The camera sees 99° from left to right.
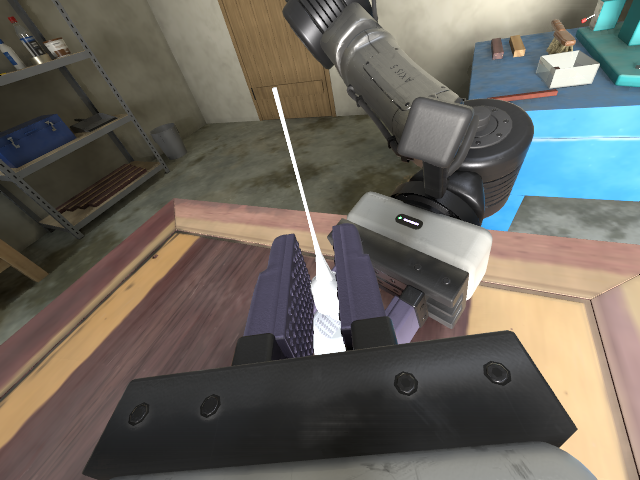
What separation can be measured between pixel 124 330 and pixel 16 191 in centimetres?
259.7

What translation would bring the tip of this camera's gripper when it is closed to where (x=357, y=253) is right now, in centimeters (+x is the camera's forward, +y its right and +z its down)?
(-3.1, 1.3, -0.5)

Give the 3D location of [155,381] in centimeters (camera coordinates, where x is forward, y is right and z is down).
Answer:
(6.9, -4.2, 3.6)

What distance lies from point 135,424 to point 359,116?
274.4cm

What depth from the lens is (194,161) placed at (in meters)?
2.549

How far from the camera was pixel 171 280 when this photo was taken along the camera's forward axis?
0.327 metres

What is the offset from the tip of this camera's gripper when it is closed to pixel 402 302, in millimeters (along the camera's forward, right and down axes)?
(32, 48, 28)

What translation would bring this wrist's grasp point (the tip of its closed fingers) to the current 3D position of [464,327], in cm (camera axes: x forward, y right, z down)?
(8.6, 11.4, 6.0)

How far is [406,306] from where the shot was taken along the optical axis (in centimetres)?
16.1

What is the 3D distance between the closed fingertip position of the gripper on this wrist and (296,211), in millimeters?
251

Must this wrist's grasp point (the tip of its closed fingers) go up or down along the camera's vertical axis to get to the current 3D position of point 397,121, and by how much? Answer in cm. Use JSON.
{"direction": "up", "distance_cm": 12.1}

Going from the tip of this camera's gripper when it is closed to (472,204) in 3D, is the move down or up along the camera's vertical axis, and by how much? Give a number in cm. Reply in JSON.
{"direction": "up", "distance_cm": 3.3}

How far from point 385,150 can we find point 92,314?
1946 mm

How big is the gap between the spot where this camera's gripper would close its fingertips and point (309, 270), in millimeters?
165

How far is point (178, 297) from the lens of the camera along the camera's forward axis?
0.305 metres

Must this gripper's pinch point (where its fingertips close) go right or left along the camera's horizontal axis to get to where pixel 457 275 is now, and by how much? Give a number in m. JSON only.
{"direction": "right", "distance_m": 0.076}

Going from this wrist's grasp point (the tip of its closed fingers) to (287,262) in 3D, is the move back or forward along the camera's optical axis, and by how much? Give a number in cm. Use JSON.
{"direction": "back", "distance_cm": 2.6}

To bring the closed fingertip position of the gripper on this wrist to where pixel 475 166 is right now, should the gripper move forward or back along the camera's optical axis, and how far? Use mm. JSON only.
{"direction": "forward", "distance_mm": 52}

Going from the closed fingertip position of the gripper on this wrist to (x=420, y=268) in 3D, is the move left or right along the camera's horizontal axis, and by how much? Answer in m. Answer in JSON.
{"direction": "right", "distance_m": 0.059}

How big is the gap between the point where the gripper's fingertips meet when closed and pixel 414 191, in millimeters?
95
